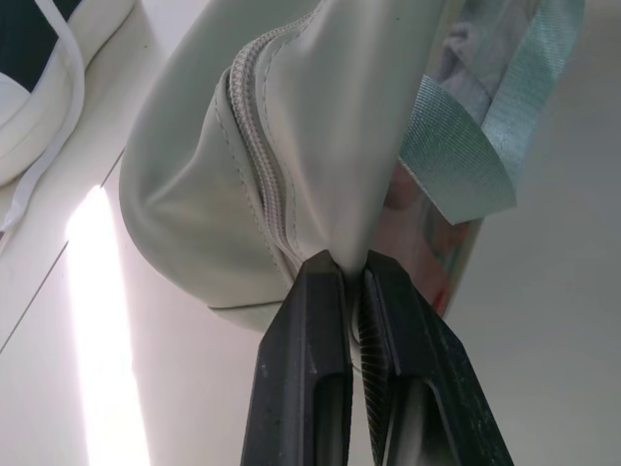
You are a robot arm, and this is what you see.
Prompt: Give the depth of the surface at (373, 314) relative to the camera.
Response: 2.8 inches

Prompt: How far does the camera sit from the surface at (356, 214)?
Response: 3.2 inches

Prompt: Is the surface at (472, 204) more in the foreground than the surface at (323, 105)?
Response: Nope

